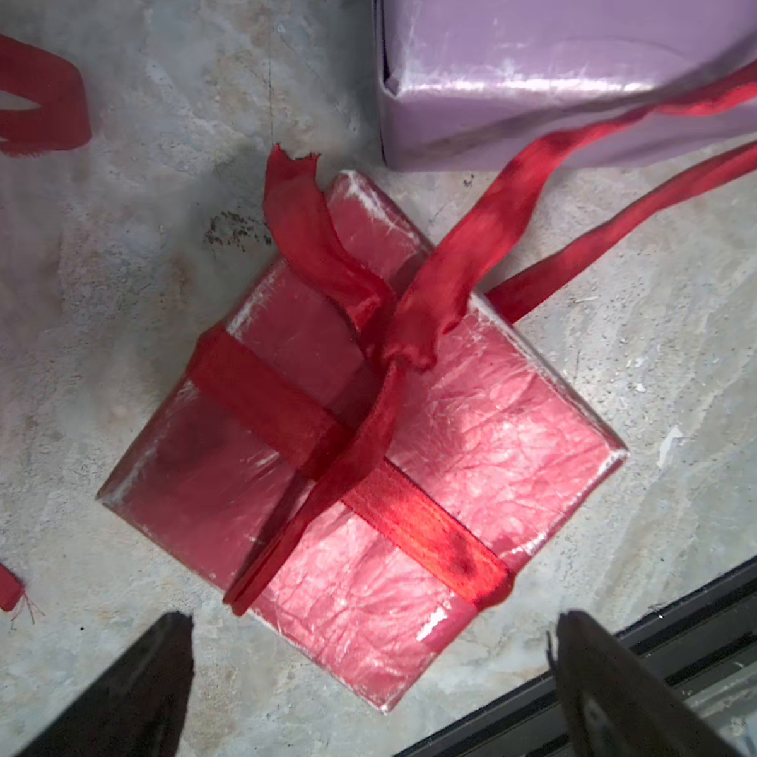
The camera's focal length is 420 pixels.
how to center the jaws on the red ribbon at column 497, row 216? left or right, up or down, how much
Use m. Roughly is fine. 0.04 to the right, then 0.07 up
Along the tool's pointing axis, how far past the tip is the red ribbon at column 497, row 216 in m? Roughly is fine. 0.08
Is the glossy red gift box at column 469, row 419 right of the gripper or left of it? right
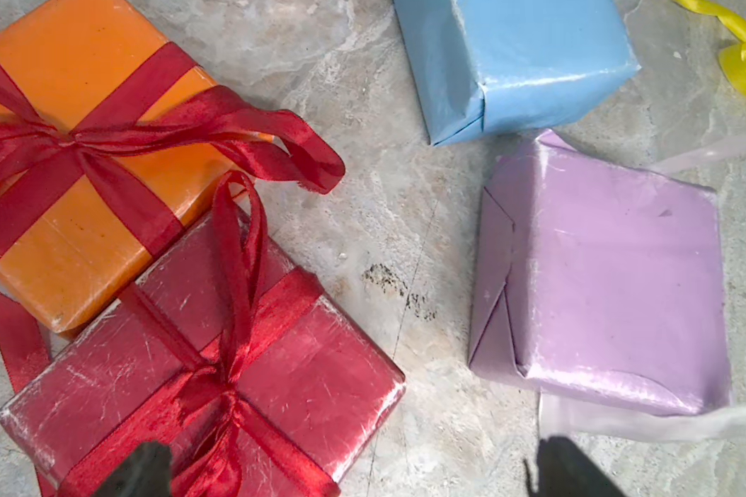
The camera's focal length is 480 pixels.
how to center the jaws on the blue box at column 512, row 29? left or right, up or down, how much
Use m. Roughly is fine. 0.11 to the right, then 0.03 up
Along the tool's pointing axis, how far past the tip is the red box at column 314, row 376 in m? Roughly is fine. 0.10
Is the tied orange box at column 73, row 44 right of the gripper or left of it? left
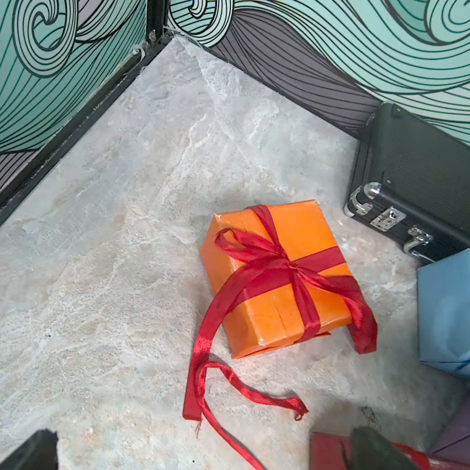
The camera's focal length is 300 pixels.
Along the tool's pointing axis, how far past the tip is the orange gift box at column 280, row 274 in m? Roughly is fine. 0.20
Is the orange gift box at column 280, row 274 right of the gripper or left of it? right
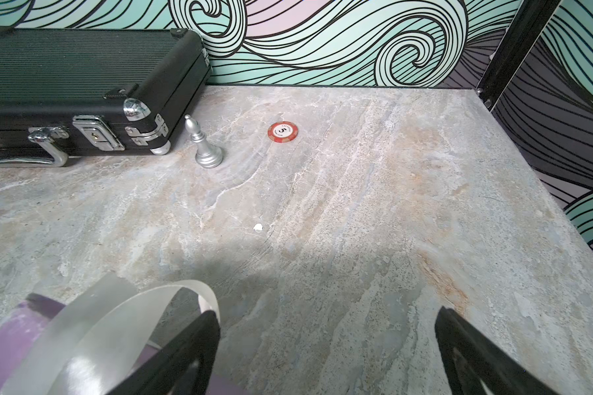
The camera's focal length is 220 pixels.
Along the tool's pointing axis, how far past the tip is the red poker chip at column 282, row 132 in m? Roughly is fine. 0.25
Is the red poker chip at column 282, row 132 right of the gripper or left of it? left
